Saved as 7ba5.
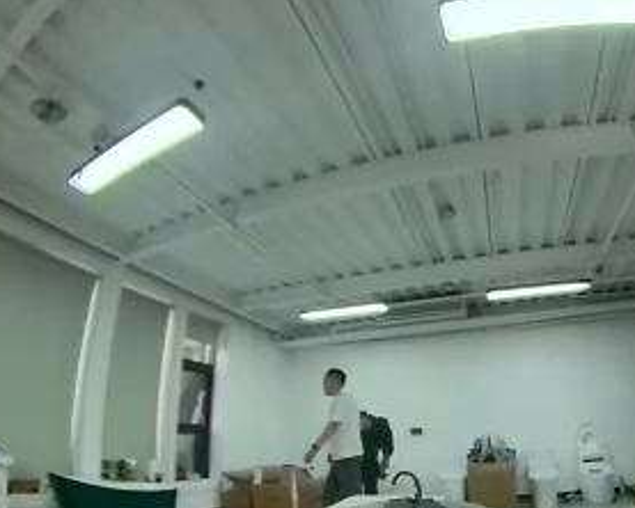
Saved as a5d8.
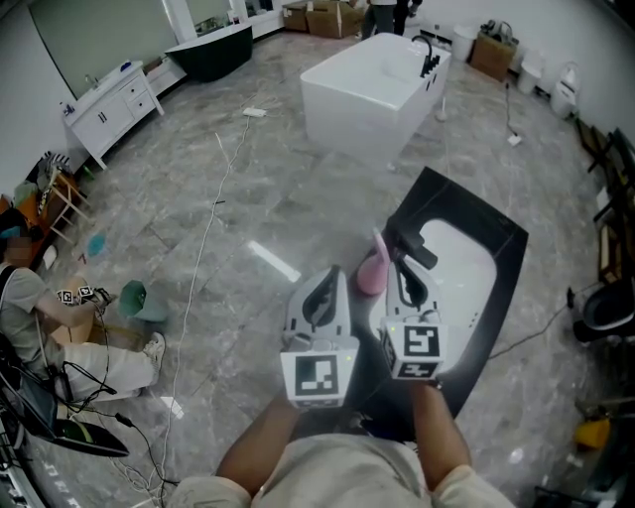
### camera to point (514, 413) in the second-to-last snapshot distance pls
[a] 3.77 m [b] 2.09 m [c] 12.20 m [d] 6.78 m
a

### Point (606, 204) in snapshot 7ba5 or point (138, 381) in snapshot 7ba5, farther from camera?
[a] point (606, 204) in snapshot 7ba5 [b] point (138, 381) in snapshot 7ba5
b

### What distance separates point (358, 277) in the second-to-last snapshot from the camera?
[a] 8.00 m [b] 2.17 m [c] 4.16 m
c

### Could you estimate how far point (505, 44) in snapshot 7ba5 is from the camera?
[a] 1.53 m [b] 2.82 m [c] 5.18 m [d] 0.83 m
a

